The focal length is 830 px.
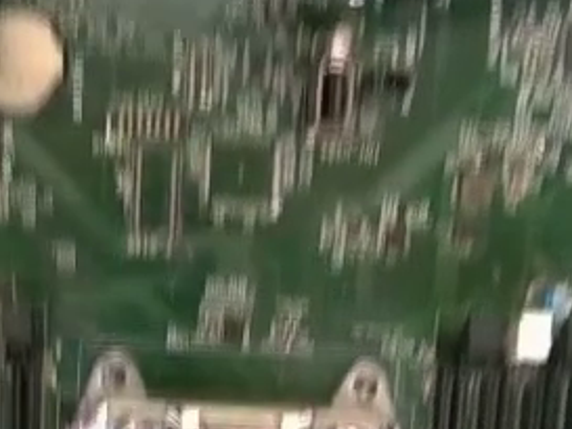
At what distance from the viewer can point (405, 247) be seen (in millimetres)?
190

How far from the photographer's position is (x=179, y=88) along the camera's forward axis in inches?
7.22

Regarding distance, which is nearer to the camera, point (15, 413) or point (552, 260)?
point (15, 413)

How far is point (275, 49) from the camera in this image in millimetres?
187

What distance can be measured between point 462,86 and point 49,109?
9.0cm

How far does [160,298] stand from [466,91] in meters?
0.08

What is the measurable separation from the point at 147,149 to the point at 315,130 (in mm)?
37

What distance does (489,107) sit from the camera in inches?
7.64

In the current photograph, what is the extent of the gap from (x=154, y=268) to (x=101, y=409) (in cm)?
3.3

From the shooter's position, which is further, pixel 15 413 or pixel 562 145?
pixel 562 145

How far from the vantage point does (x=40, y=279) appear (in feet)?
0.59

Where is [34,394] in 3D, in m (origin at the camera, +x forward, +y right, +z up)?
(0.177, -0.056, -0.040)

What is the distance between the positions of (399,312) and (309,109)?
0.05 meters

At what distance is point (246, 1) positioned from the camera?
0.19m

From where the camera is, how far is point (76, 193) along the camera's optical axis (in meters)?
0.18

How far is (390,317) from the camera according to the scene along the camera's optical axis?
191mm

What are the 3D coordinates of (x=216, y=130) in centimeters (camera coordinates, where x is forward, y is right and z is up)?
(18.5, -1.6, 1.8)

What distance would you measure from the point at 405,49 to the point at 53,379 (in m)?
0.11

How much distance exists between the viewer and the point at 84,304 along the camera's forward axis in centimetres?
18.0

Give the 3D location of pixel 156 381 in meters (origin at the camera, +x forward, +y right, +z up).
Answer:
(0.182, -0.029, -0.038)
